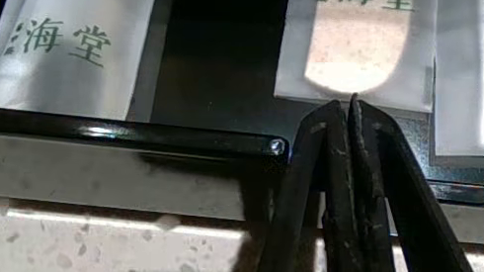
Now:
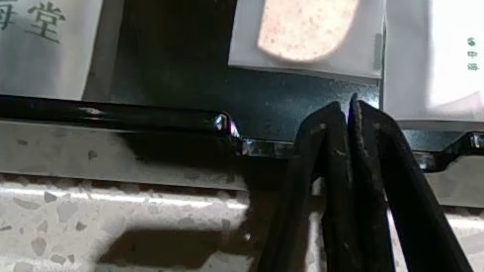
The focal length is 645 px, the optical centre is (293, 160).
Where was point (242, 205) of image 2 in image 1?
hidden
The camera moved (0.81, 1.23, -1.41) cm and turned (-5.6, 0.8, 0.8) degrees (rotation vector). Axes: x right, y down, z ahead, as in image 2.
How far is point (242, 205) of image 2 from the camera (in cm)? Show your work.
In image 1: hidden, so can't triangulate
Depth ≈ 16.9 cm
